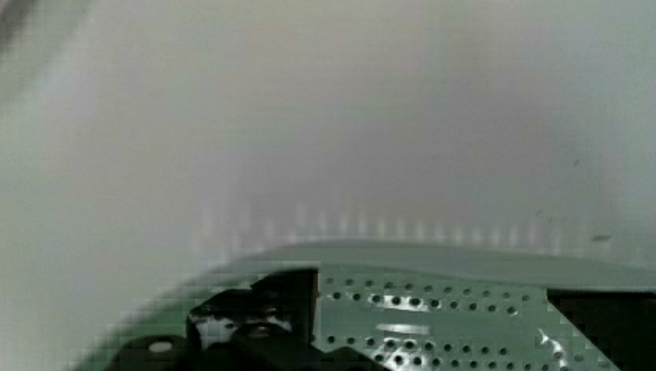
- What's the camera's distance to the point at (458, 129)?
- 0.185 m
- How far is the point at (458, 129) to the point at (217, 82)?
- 0.095 m
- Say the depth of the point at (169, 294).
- 0.194 m
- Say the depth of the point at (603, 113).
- 0.178 m
